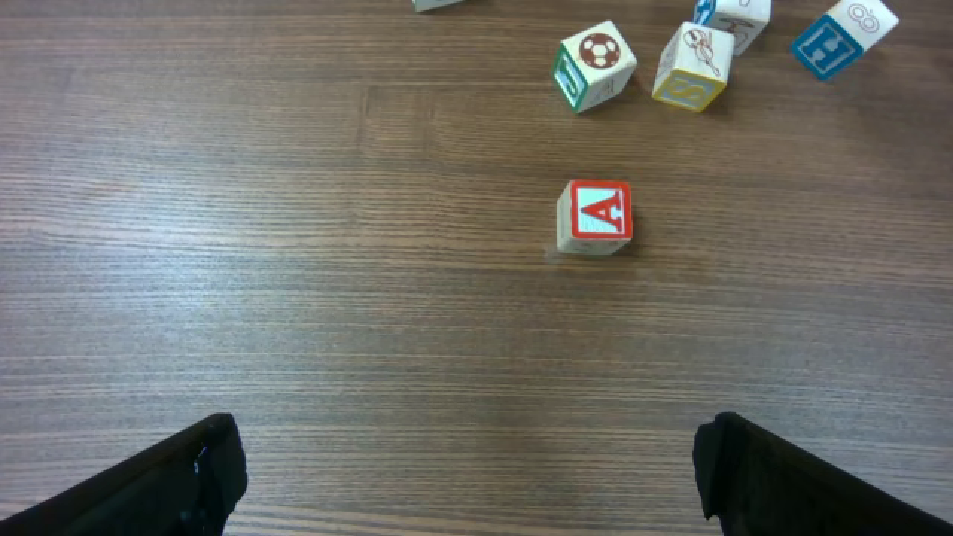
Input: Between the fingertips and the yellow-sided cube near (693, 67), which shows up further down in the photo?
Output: the fingertips
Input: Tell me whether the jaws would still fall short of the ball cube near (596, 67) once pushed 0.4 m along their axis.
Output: no
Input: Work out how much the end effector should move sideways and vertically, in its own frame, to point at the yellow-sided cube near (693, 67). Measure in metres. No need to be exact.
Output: right: 0.11 m, up: 0.06 m
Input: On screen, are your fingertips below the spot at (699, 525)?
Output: no
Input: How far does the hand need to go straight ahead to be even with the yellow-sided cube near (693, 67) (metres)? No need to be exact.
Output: 0.20 m
